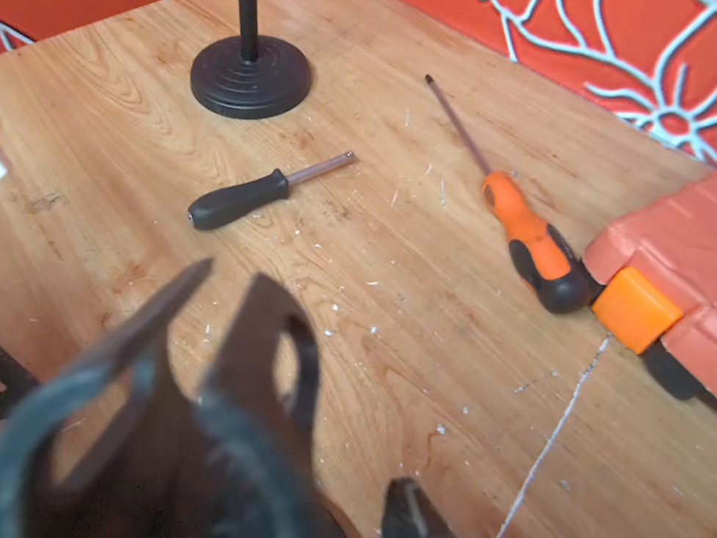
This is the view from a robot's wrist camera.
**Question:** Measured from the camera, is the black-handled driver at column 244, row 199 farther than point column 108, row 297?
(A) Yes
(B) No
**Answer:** (A) Yes

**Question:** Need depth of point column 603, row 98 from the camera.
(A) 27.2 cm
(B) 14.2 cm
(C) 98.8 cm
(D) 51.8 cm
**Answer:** (D) 51.8 cm

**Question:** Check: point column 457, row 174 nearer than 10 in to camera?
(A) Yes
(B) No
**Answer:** (B) No

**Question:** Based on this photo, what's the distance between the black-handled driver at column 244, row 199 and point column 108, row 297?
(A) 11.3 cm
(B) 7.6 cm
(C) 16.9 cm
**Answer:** (A) 11.3 cm

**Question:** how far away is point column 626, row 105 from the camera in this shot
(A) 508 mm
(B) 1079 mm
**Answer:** (A) 508 mm

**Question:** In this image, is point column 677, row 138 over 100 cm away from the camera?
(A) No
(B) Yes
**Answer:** (A) No

